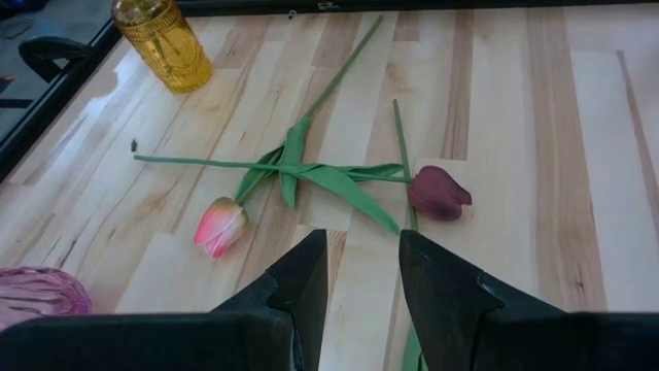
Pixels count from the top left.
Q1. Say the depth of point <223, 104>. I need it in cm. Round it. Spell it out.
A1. Thirty-eight centimetres.

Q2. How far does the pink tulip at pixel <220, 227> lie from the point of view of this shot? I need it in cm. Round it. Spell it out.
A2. Twenty-six centimetres.

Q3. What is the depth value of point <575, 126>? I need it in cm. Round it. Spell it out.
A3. Twenty-eight centimetres.

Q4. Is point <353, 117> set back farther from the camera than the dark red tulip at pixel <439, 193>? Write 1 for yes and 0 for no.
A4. 1

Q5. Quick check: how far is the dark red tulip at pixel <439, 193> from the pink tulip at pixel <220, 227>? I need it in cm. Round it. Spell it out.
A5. Seventeen centimetres.

